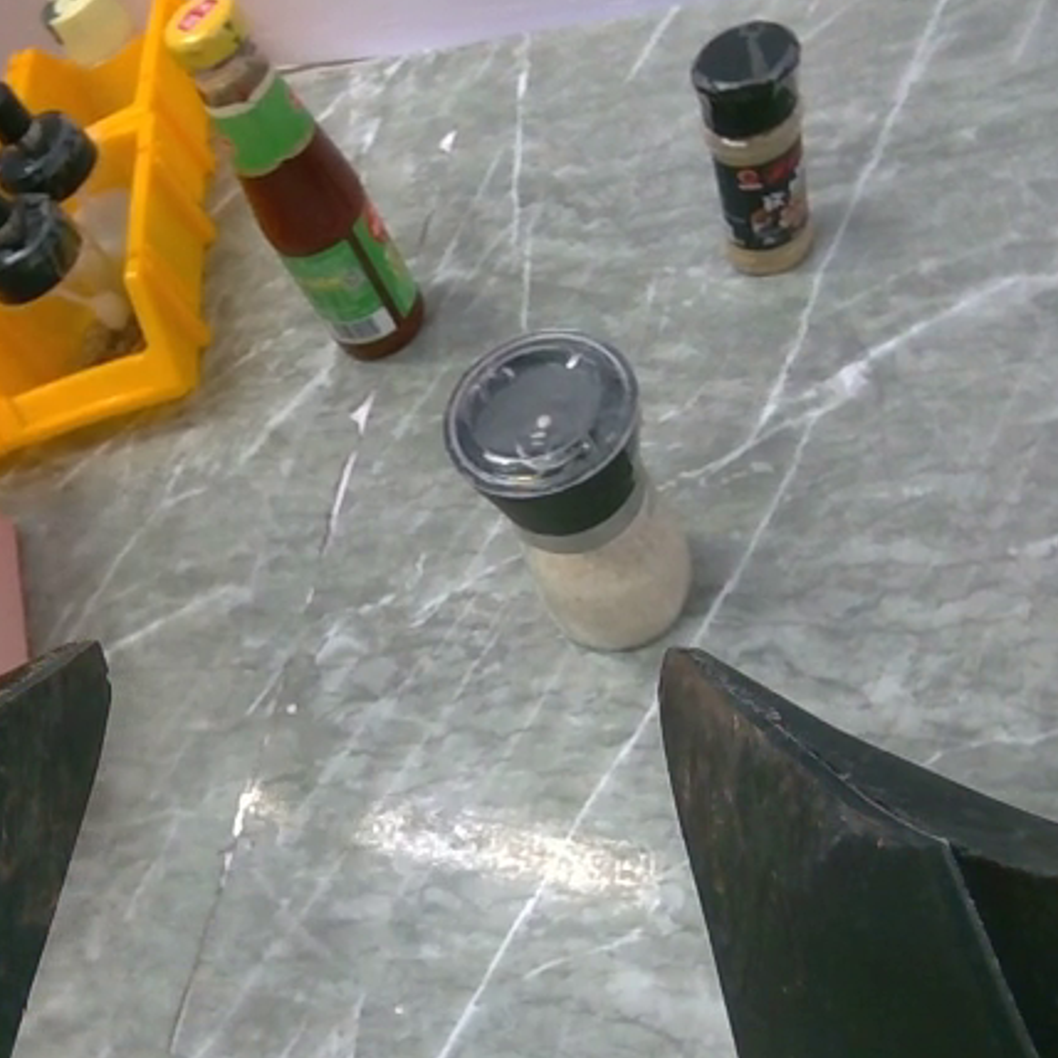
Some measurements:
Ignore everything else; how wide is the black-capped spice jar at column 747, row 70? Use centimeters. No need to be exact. about 4 cm
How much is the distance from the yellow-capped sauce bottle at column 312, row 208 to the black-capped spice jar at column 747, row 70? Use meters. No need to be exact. about 0.19 m
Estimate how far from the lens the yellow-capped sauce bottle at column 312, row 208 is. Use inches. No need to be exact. about 17 in
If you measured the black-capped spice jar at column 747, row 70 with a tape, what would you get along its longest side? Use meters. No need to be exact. about 0.11 m
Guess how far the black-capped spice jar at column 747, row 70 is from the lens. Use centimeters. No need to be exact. about 37 cm
